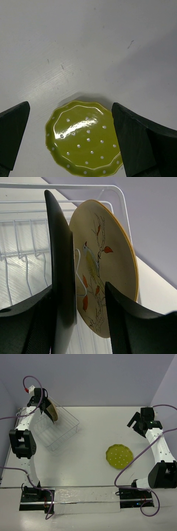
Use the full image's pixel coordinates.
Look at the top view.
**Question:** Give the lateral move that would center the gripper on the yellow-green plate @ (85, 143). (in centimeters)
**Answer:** Right 2.9 centimeters

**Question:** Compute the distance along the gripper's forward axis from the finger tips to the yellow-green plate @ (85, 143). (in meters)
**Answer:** 0.037 meters

